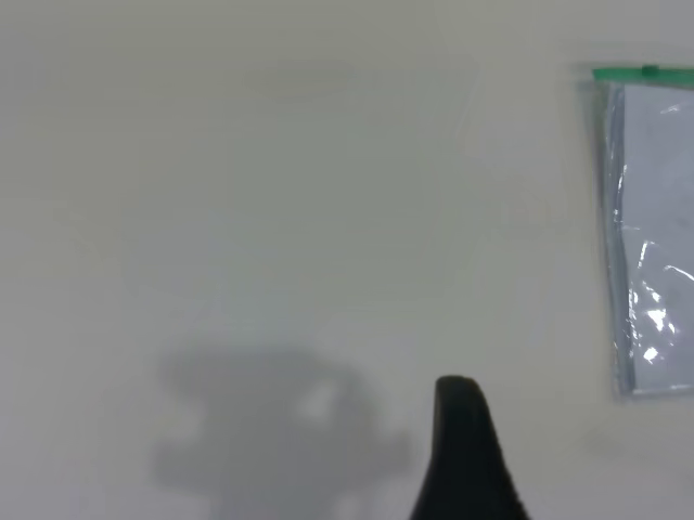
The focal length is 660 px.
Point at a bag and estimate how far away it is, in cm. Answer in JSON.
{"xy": [656, 239], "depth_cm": 47.8}
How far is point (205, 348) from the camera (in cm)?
44.4
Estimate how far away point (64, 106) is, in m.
0.471
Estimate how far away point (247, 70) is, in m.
0.487
